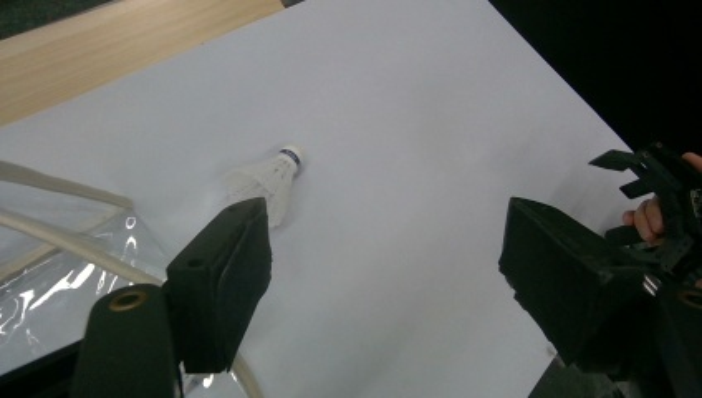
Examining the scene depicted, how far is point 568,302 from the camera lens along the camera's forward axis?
0.227 ft

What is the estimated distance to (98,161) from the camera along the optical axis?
32.1cm

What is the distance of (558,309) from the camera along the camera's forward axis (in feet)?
0.236

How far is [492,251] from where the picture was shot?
401mm

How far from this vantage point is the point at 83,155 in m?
0.320

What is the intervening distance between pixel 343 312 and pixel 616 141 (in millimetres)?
462

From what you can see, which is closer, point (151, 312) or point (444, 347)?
point (151, 312)

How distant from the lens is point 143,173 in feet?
1.078

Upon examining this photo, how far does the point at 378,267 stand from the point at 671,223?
0.930 ft

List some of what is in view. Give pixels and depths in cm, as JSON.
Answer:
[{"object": "loose shuttlecock", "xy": [265, 178], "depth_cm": 33.5}]

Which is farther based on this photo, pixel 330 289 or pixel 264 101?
pixel 264 101

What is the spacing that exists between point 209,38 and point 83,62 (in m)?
0.128

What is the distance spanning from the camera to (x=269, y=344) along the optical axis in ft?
1.021

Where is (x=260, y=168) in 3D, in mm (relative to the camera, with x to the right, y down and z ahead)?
(-83, -28, 328)

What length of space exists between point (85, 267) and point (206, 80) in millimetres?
209

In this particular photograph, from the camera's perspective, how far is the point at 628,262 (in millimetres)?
64

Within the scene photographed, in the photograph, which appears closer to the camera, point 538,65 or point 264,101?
point 264,101

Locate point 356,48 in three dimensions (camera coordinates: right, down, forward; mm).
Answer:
(6, -185, 442)
